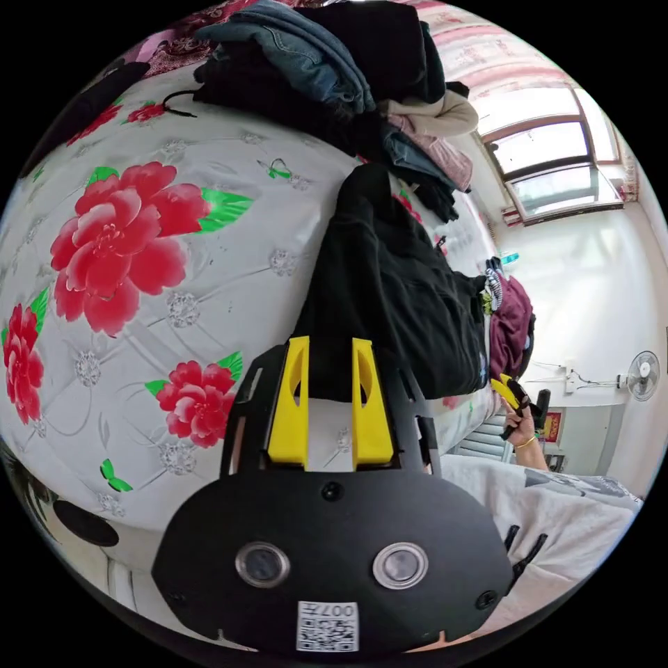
[request] Out of the point at (299,229) and the point at (201,474), which is closer in?
[reply] point at (201,474)
